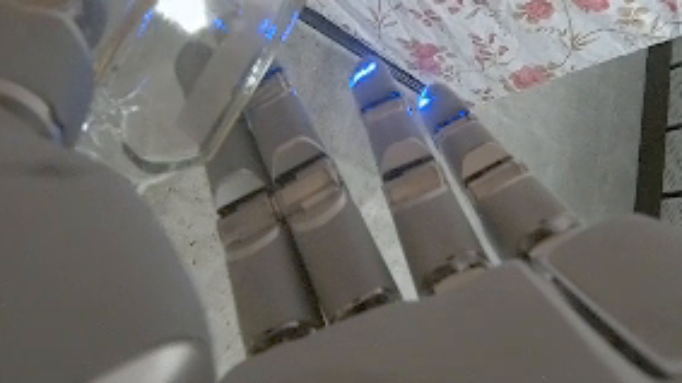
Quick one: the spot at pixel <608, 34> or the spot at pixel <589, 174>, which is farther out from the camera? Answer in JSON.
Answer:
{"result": "spot at pixel <589, 174>"}
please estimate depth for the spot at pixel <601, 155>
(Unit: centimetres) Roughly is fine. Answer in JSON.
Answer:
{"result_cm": 146}
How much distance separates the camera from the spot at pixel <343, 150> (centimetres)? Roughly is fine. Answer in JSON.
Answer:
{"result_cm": 108}
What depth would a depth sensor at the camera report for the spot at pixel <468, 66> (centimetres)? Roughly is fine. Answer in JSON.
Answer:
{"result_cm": 100}
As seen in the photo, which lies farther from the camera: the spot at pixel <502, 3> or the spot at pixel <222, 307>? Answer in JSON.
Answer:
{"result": "spot at pixel <222, 307>"}
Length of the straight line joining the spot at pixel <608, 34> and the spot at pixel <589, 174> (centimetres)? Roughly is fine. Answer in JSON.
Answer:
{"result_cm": 72}
